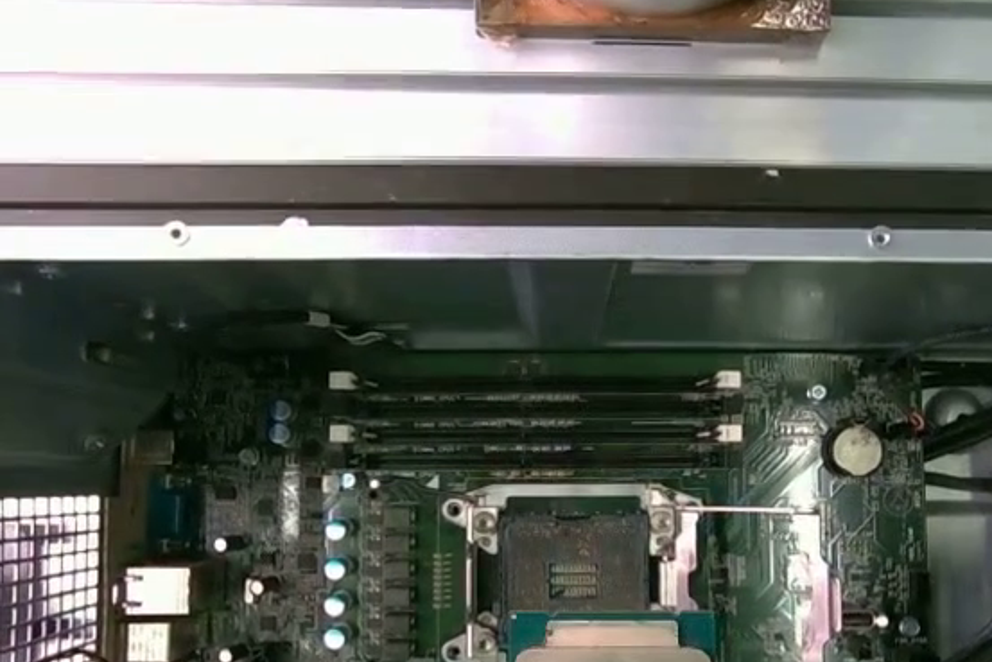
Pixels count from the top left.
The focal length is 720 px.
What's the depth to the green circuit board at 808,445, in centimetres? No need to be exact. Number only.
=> 29
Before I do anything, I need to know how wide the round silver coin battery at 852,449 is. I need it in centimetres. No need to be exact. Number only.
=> 2
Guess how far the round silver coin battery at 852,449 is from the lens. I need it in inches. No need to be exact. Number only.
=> 11
